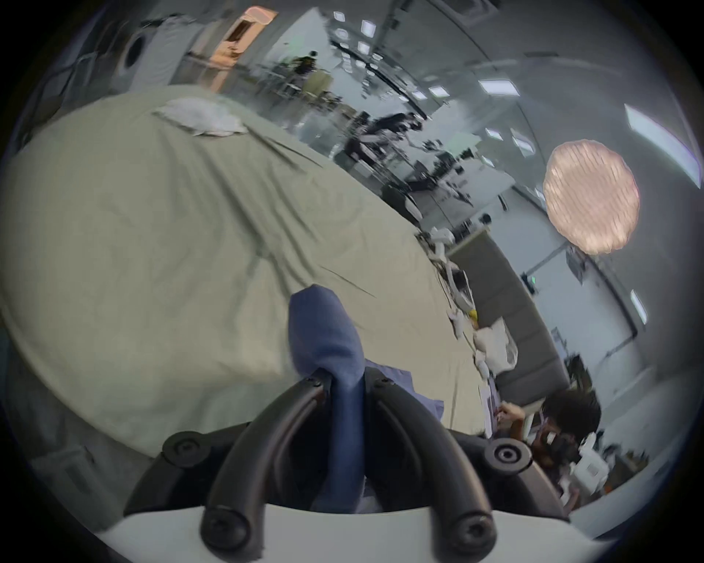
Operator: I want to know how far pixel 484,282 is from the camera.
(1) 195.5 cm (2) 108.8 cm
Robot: (2) 108.8 cm
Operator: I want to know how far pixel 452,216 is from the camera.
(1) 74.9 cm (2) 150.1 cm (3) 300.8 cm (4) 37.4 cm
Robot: (3) 300.8 cm
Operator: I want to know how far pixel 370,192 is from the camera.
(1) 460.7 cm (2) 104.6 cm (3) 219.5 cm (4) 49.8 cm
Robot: (2) 104.6 cm
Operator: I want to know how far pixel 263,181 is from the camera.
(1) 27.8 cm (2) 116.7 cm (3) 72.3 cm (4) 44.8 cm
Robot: (4) 44.8 cm
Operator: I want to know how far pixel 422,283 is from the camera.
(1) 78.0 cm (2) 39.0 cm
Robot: (1) 78.0 cm
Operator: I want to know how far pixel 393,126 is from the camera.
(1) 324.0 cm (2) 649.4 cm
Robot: (1) 324.0 cm
